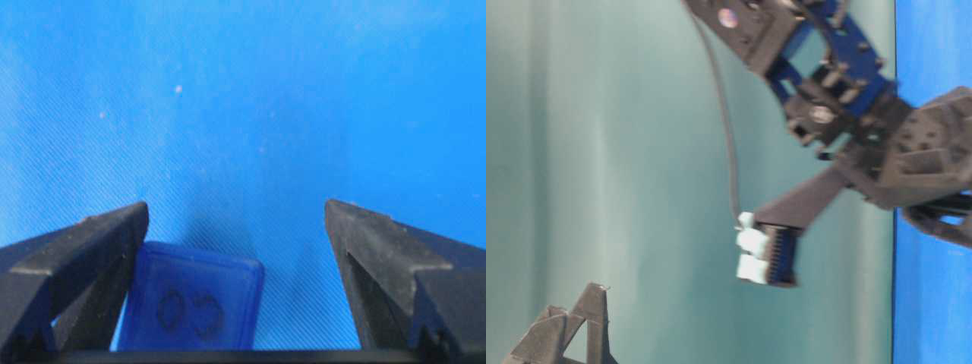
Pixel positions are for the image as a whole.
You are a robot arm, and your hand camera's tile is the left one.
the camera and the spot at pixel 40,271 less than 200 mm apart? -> yep
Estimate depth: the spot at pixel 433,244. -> roughly 103 mm
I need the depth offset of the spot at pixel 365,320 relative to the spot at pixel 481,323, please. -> roughly 44 mm
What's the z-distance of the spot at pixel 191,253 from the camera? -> roughly 143 mm
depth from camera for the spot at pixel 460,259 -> roughly 93 mm
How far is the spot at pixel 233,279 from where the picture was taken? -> roughly 142 mm
